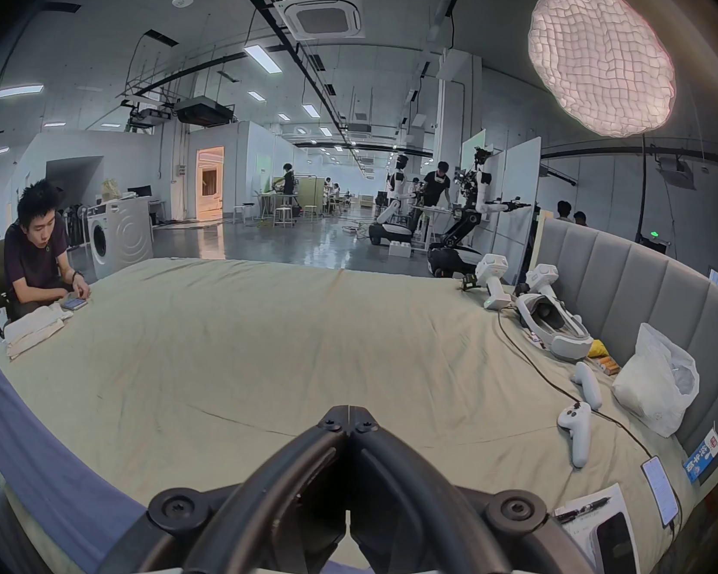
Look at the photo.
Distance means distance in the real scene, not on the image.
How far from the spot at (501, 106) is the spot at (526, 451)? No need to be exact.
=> ~7.74 m
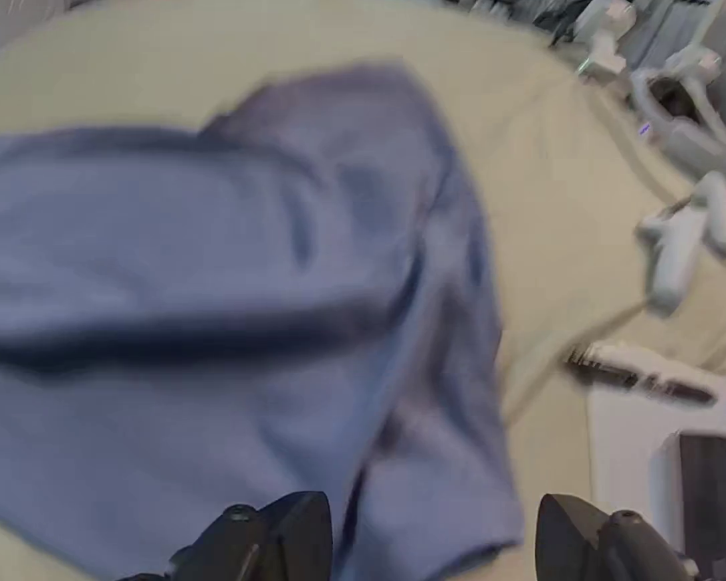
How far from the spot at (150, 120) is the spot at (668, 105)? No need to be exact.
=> ~0.81 m
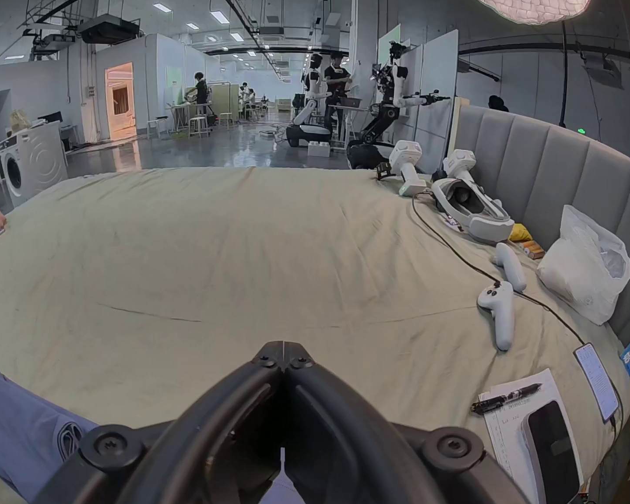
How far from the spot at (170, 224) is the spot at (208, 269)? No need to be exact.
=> ~0.21 m
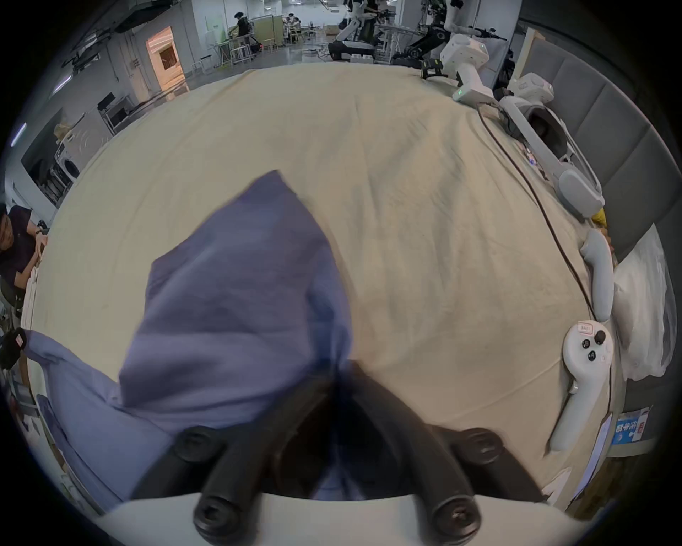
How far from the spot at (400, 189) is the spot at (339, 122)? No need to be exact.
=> ~0.13 m
